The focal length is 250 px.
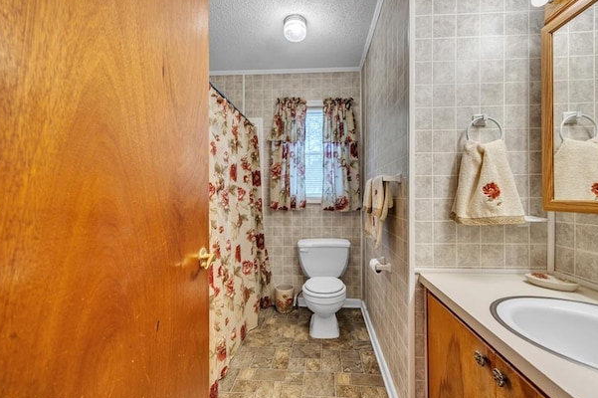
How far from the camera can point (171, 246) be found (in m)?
0.68

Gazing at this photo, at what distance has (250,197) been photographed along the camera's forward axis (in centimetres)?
219

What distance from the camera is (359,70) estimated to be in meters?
2.45

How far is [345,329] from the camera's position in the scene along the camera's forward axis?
2.04 meters

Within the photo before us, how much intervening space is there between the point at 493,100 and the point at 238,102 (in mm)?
2176

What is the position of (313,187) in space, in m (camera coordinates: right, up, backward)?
(0.16, 0.12, -2.55)

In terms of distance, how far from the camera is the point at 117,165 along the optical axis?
511 millimetres

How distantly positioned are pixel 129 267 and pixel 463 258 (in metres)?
1.25

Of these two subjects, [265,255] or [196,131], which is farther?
[265,255]

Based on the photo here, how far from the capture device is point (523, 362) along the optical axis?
21.5 inches

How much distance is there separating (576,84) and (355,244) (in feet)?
6.05

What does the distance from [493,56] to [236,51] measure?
1.93m

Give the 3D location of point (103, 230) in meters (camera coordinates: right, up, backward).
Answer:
(-0.37, -0.06, -0.48)

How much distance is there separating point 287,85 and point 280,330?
7.47 ft

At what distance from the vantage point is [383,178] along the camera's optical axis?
138 cm

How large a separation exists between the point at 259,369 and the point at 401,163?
1.53 meters

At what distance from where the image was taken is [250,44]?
212 centimetres

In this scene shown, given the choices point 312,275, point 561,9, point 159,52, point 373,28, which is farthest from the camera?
point 312,275

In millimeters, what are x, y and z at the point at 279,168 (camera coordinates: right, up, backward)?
(-193, 303, -2511)

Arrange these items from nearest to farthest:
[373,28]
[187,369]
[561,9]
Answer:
1. [187,369]
2. [561,9]
3. [373,28]

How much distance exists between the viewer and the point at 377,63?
5.76 feet

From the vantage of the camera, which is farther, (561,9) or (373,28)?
(373,28)

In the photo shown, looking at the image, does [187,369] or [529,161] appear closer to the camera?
[187,369]
